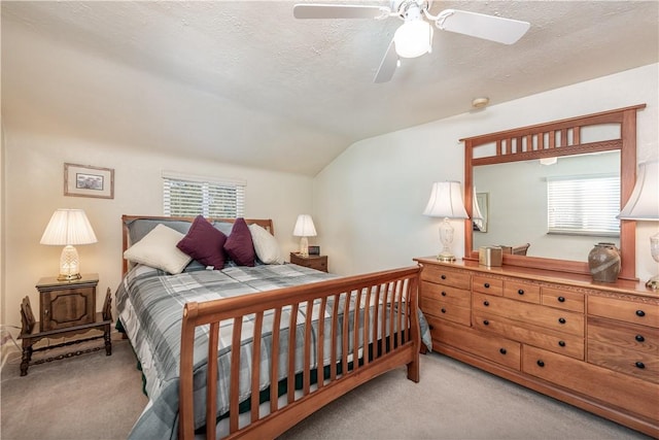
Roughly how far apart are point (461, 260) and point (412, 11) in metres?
2.20

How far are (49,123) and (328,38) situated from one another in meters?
2.69

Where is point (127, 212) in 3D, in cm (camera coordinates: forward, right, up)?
(308, -225, 8)

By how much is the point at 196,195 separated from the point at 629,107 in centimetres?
419

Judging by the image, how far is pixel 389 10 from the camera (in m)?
1.26

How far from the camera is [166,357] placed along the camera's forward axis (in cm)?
126

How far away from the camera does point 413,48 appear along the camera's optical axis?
124 centimetres

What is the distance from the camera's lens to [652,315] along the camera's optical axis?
156 centimetres

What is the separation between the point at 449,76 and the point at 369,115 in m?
1.00

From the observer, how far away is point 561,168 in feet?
7.43

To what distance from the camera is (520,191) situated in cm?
249

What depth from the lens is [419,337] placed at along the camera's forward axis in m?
2.13

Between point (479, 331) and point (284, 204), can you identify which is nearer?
point (479, 331)

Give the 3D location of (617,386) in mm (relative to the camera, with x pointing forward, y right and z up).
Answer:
(1659, 1724, -999)

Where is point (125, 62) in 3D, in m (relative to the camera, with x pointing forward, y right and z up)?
(2.08, -1.53, 1.18)

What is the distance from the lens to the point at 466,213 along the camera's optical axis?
2.75 meters

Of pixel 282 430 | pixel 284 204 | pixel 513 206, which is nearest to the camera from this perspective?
pixel 282 430

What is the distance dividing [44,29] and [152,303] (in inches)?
73.0

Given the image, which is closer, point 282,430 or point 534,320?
point 282,430

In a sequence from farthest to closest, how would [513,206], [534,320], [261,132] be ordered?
[261,132] > [513,206] > [534,320]

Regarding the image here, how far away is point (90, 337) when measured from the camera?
2650mm

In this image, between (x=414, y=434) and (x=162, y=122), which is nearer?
(x=414, y=434)

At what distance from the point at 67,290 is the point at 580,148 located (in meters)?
4.35
